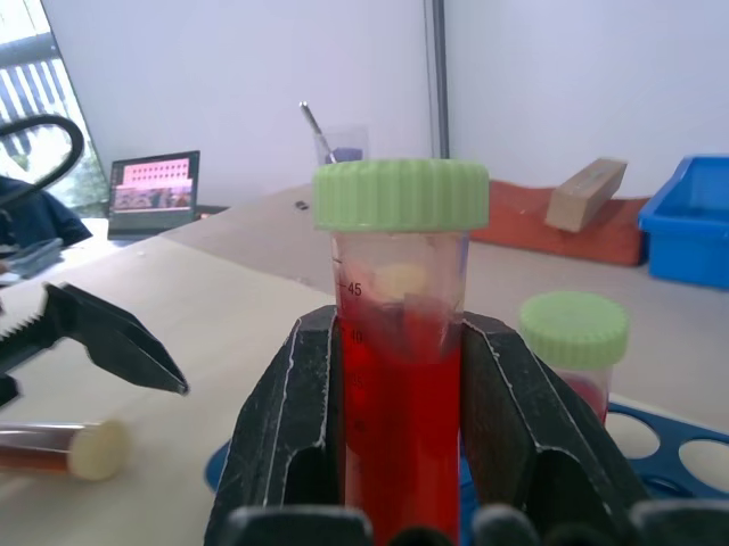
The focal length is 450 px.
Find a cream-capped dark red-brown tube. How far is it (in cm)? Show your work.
Location: (80, 449)
Edges: (65, 423), (65, 473)
Apparent span = 473 − 423 = 50 px
Actual span ≈ 2.8 cm
Depth = focal length × actual span / apparent span = 450 × 2.8 / 50 = 25.2 cm
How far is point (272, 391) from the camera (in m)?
0.066
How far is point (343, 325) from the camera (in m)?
0.085
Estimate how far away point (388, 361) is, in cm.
8.1
